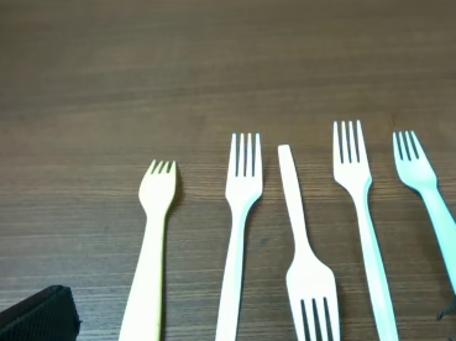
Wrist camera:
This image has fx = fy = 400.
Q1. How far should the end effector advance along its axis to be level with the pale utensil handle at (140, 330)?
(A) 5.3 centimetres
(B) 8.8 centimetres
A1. (B)

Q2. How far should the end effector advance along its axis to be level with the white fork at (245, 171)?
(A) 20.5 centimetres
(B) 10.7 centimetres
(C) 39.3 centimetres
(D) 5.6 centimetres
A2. (A)

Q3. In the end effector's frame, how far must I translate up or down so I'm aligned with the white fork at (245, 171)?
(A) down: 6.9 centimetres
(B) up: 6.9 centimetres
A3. (A)

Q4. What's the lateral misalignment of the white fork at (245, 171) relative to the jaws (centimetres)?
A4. Left: 1.8 centimetres

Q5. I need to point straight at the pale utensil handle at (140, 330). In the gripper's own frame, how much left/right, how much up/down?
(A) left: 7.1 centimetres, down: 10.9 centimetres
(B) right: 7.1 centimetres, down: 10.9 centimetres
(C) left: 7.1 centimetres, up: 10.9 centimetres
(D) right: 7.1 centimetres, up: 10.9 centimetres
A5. (A)

